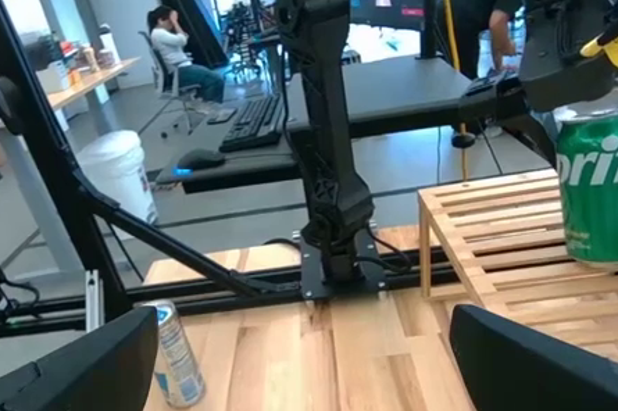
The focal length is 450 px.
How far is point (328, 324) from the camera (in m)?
0.632
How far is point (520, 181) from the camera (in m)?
0.535
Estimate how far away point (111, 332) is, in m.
0.088
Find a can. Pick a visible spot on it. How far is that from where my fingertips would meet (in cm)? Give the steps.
Where the fingertips would meet: at (309, 320), depth ~ 10.9 cm
Can: at (608, 186), depth ~ 34.3 cm
Forward = object depth - fingertip depth = 34.3 - 10.9 = 23.4 cm
Right of the fingertips ~ 25.4 cm
Down from the fingertips ~ -6.3 cm
Total distance = sqrt(forward**2 + right**2 + down**2) = sqrt(23.4**2 + 25.4**2 + (-6.3)**2) = 35.1 cm
